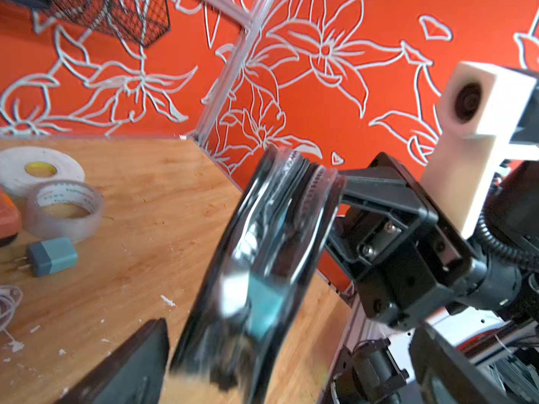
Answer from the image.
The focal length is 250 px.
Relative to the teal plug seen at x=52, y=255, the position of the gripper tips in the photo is lower.
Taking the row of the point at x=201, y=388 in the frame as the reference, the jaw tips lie above it.
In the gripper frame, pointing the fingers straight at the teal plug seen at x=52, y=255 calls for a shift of 33 centimetres left and 15 centimetres down.
